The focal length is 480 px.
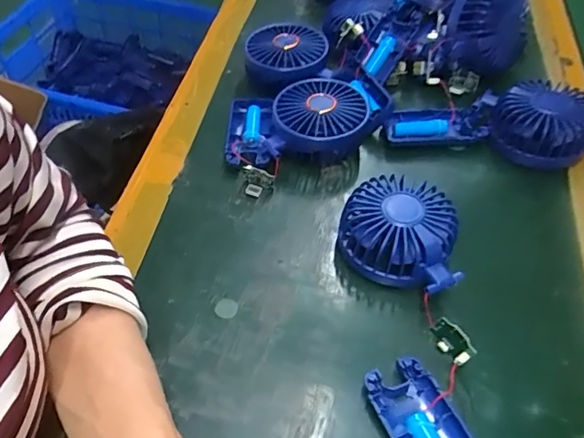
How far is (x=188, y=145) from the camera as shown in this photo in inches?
18.67

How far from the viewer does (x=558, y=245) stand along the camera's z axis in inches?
16.01

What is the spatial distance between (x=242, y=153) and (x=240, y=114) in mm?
69

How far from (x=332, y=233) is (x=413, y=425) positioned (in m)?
0.163

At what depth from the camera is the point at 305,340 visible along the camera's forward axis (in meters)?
0.344

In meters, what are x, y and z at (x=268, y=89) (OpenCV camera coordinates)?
(-0.027, -0.136, 0.515)

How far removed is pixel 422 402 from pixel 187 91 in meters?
0.394

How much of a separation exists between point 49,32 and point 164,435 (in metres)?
1.535

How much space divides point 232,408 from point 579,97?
1.310ft

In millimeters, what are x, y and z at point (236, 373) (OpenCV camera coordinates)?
(-39, 107, 325)

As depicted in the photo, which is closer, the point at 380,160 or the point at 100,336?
the point at 100,336

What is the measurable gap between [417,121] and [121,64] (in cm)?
120.2

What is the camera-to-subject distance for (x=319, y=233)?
0.409 meters

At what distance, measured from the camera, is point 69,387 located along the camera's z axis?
246mm

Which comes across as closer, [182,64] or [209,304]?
[209,304]

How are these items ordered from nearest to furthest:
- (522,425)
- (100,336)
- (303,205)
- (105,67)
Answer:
1. (100,336)
2. (522,425)
3. (303,205)
4. (105,67)

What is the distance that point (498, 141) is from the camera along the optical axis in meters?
0.464

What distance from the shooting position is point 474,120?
0.492 m

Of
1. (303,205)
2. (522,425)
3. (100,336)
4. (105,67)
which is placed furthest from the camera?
(105,67)

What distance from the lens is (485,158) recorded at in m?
0.469

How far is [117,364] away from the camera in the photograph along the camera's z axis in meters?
0.247

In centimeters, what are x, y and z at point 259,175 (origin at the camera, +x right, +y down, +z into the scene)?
(-3.1, -3.8, 43.0)
